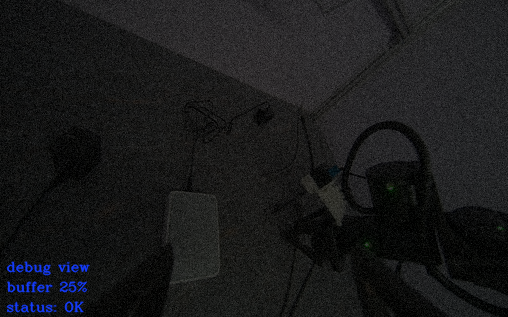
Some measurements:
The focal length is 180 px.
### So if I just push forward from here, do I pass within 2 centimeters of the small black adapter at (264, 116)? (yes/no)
no

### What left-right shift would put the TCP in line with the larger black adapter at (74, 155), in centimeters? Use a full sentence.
Measured sideways from the fingers, the position of the larger black adapter at (74, 155) is 18.3 centimeters to the left.

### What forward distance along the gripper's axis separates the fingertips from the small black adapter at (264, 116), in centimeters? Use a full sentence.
The along-axis distance from the fingertips to the small black adapter at (264, 116) works out to 40.9 centimeters.

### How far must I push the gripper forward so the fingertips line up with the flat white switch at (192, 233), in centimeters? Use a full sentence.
In the pointing direction, the distance still to close between the jaws and the flat white switch at (192, 233) is 10.8 centimeters.

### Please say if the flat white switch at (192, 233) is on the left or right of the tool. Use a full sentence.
Relative to the end effector, the flat white switch at (192, 233) falls on the left.

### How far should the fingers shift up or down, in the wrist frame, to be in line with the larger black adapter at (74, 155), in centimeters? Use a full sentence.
On the wrist cam picture, the larger black adapter at (74, 155) is away from where the fingers aim, vertically, by 0.7 centimeters up.

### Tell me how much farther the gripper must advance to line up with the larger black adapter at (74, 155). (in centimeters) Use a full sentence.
Depth-wise, along the approach, the larger black adapter at (74, 155) lies in front of the fingers by 10.2 centimeters.

